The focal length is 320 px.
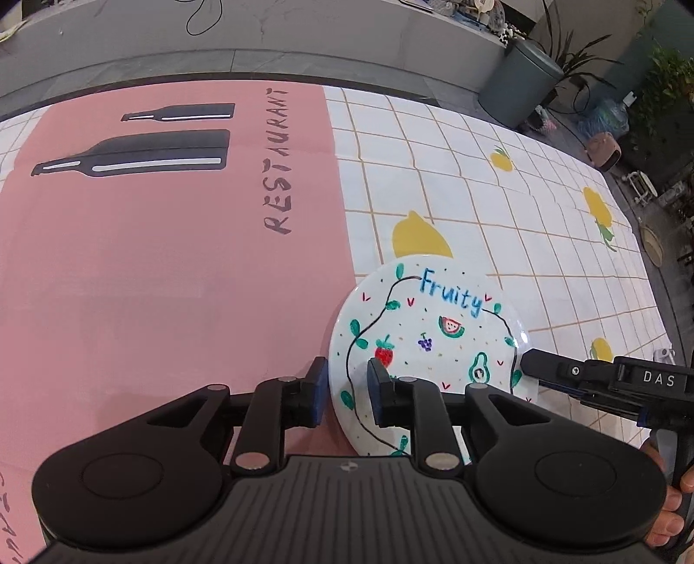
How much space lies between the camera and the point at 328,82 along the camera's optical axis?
3.109ft

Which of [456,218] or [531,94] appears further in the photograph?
[531,94]

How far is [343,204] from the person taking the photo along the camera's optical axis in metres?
0.217

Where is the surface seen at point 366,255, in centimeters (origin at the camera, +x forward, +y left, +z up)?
(20.5, -1.2, 2.2)

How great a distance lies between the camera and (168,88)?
22.2 cm

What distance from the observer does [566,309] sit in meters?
0.250

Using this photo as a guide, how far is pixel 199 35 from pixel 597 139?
217.9 centimetres

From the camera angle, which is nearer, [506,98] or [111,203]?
[111,203]

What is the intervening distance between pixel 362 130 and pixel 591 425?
335 millimetres

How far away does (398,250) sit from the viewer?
215 millimetres

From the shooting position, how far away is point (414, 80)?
1.129m

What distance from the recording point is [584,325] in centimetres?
25.2

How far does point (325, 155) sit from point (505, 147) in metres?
0.241

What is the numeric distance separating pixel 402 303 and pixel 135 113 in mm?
263

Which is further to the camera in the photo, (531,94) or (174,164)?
(531,94)

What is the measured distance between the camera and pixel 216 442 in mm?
74

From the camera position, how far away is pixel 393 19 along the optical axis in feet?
2.936

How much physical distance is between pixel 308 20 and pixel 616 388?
129.5cm

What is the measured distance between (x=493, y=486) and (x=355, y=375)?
0.120 meters

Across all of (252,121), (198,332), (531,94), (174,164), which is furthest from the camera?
(531,94)

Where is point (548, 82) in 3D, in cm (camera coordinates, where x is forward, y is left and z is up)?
(93.8, -82.7, 85.8)

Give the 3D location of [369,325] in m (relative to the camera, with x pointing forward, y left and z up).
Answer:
(0.179, -0.012, -0.019)

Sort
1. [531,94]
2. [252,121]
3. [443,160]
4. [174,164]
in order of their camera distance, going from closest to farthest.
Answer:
[174,164], [252,121], [443,160], [531,94]
